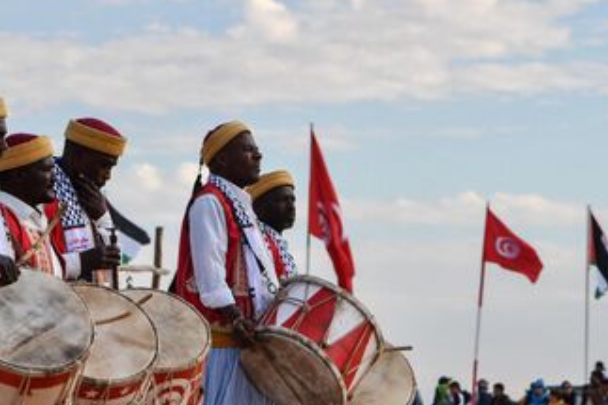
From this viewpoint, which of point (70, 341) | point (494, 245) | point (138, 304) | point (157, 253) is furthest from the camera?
point (494, 245)

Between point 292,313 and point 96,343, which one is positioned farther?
point 292,313

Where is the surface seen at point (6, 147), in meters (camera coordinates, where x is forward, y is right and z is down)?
(9.82, -1.40, -0.26)

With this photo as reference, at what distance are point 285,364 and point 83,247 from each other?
1.45m

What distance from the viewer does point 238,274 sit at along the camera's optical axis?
11.6 metres

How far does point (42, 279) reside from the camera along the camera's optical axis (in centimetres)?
857

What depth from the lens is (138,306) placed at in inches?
370

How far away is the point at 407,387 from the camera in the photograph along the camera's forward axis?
1180 centimetres

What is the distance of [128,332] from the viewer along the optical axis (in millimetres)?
9262

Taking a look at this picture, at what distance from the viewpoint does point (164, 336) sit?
10.3 meters

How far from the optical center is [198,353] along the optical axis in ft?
33.7

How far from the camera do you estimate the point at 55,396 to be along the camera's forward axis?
8.23 metres

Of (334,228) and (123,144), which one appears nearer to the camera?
(123,144)

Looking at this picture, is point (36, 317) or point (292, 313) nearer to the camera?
point (36, 317)

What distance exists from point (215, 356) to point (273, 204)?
109 cm

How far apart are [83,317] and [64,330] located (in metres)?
0.12

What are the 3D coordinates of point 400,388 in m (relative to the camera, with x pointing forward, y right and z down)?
(11.74, 0.54, 1.05)

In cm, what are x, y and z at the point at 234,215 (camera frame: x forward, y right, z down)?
(1157, -39, 7)

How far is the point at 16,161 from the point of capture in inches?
387

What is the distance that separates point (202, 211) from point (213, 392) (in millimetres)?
1034

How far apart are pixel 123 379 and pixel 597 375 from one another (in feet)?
80.2

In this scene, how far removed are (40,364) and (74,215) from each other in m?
2.45

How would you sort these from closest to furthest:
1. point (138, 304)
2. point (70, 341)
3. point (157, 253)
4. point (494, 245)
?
point (70, 341)
point (138, 304)
point (157, 253)
point (494, 245)
